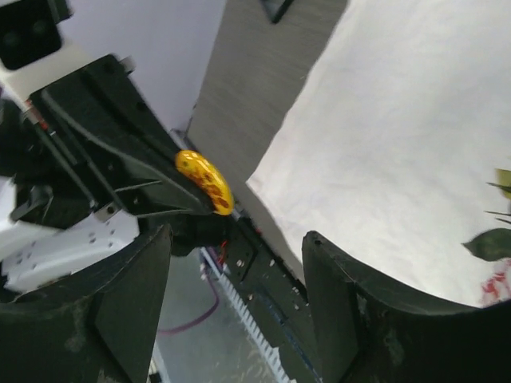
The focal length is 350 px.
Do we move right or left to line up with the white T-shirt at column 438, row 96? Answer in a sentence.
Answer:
To grasp the white T-shirt at column 438, row 96, the jaws have to slide right.
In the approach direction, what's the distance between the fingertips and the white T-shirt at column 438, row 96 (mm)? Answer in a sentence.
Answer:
Looking down the gripper's axis, the fingertips are behind the white T-shirt at column 438, row 96 by 177 millimetres.
